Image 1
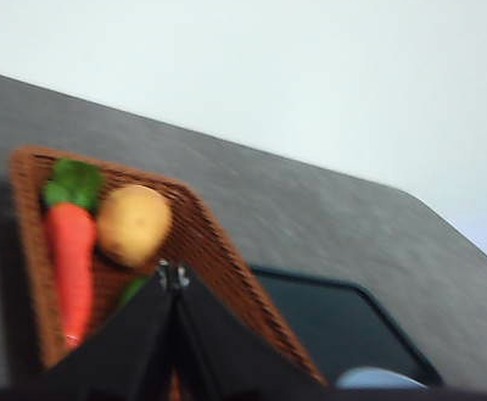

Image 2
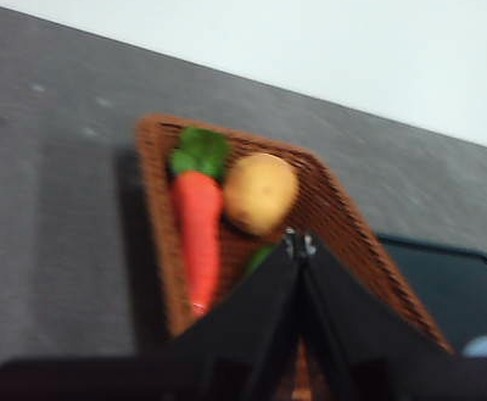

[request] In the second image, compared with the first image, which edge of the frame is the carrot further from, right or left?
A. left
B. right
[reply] A
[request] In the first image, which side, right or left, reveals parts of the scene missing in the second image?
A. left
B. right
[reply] B
